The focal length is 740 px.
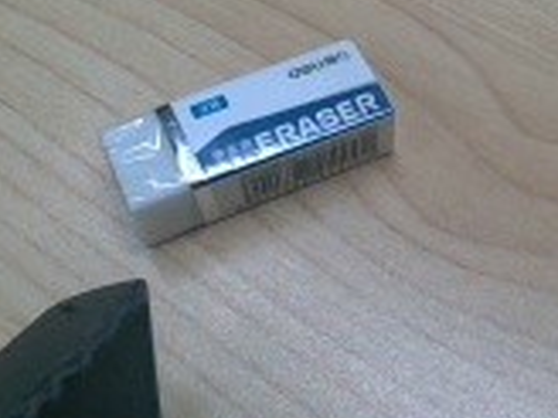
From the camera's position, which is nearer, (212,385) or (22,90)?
(212,385)

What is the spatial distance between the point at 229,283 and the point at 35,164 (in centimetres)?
4.2

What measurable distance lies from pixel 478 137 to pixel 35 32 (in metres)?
0.09

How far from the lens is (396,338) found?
0.11 m

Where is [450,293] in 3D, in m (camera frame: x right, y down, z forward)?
(0.026, 0.013, 0.110)

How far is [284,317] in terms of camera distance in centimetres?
11.2

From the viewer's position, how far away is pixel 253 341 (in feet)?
0.36

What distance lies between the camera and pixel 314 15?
146 mm

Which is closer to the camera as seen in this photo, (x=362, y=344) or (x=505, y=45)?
(x=362, y=344)

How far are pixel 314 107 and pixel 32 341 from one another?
2.37 inches

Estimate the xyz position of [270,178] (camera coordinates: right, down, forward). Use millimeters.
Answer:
(-1, -5, 120)

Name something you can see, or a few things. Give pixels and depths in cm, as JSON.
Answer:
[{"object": "eraser", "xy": [250, 141], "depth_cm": 11.8}]

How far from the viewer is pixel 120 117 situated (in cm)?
13.8

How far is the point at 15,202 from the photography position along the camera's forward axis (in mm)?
130

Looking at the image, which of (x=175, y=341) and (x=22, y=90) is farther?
(x=22, y=90)

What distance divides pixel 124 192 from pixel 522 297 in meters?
0.06

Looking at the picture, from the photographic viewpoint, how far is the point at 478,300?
4.30 inches

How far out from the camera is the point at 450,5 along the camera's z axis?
0.14 metres
